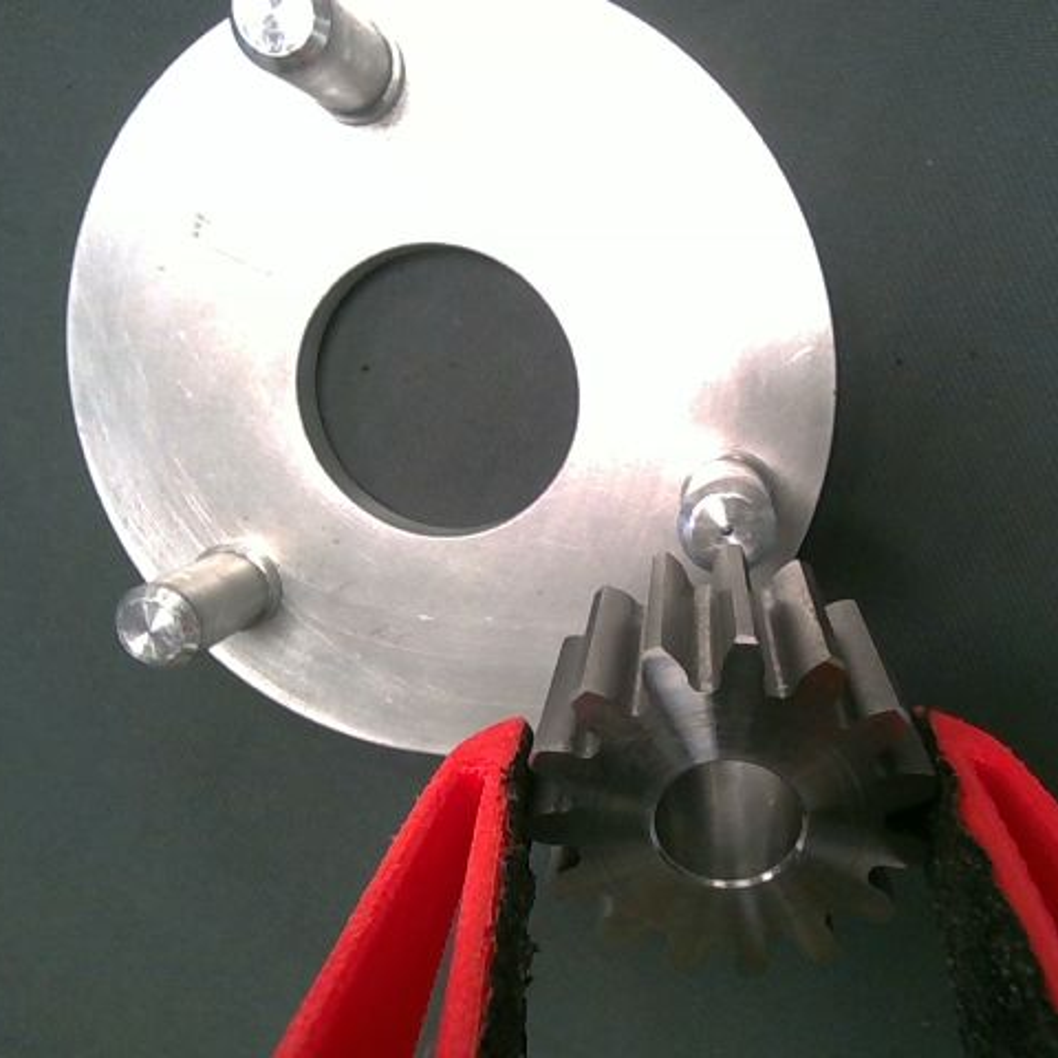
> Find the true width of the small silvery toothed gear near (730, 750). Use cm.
4 centimeters
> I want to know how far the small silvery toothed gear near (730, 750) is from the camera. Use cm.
8 centimeters
